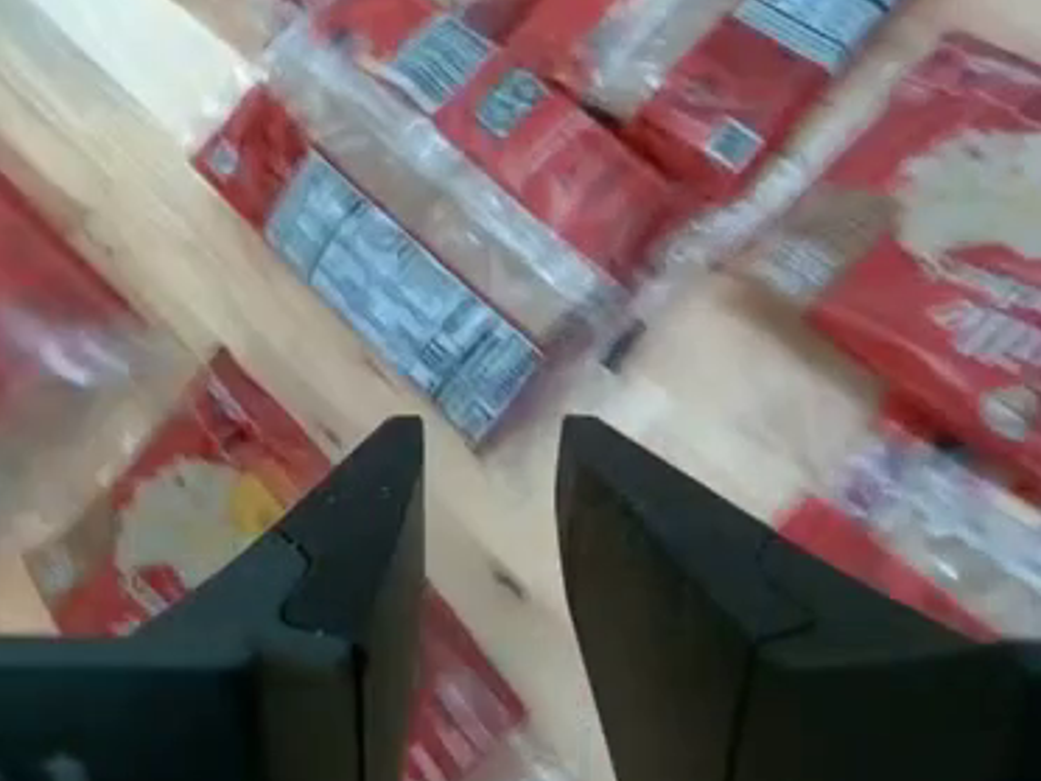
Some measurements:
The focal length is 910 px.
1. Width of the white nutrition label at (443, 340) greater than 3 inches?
No
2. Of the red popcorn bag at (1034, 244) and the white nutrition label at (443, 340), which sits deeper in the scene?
The white nutrition label.
